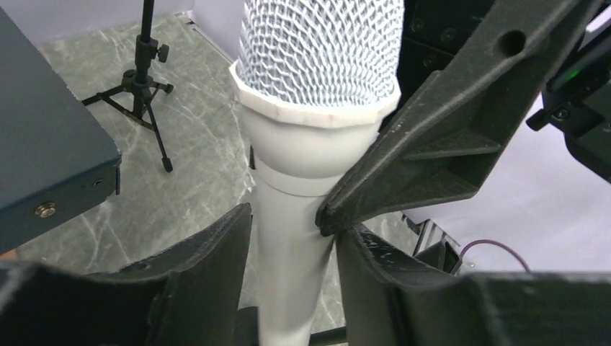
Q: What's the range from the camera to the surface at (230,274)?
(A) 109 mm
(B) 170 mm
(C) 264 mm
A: (A)
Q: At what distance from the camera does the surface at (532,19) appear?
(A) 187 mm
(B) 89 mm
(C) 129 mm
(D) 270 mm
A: (B)
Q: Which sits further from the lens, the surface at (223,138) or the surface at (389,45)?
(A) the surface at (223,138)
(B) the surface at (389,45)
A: (A)
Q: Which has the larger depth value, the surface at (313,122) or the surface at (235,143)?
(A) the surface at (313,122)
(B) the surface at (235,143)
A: (B)
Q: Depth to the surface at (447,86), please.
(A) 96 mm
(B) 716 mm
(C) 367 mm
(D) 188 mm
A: (A)
